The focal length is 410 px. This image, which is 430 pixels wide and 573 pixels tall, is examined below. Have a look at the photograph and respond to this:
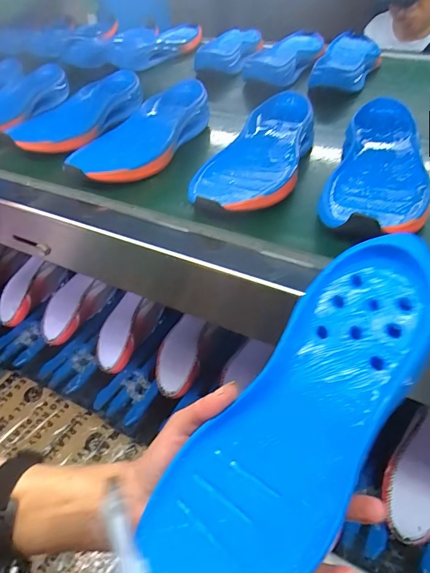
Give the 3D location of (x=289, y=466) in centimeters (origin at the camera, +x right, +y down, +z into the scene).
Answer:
(4.4, 10.8, 24.2)

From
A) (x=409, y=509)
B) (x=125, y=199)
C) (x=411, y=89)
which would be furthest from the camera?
(x=411, y=89)

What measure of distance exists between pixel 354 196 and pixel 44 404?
0.594m

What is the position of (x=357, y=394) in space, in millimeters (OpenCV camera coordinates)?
(85, 65, 244)

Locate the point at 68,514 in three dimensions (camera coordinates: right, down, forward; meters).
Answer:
(-0.100, 0.155, 0.274)

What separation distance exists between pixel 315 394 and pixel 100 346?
621 millimetres

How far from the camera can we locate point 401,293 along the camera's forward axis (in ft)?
0.838

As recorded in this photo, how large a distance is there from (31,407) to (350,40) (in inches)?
33.99

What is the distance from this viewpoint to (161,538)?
0.242m

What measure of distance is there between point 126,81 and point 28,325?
0.533 m

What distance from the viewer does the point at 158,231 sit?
398 mm

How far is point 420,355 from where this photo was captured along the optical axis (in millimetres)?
244

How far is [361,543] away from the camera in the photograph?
548mm

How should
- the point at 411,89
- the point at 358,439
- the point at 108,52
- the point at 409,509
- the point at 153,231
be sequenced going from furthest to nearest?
the point at 108,52 > the point at 411,89 > the point at 409,509 > the point at 153,231 > the point at 358,439

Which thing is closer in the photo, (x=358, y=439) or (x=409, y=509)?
(x=358, y=439)

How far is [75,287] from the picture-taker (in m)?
0.863

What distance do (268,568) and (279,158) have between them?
389mm

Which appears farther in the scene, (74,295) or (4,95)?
(74,295)

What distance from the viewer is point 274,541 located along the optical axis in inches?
9.02

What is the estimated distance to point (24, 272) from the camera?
3.009 ft

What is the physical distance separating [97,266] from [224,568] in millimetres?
322

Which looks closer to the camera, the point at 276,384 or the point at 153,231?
the point at 276,384

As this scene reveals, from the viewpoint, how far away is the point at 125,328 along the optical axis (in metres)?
0.792
